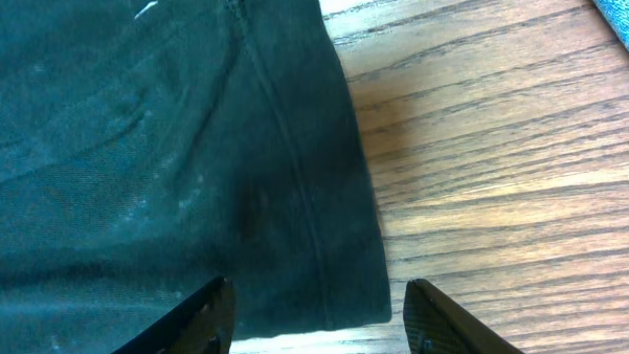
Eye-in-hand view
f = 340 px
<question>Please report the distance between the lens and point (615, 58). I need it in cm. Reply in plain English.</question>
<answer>It's about 10.3 centimeters away.</answer>
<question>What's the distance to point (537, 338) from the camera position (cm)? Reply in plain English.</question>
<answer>Point (537, 338) sits about 13.4 centimeters away.</answer>
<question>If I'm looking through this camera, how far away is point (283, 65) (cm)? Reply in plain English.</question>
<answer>Estimated at 10.6 centimeters.</answer>
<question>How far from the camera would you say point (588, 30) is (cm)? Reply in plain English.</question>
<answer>The camera is 10.1 centimeters from point (588, 30).</answer>
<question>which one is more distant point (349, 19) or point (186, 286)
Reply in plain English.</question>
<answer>Point (186, 286) is further.</answer>
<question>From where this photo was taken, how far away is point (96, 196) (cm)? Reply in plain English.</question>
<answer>12.1 centimeters.</answer>
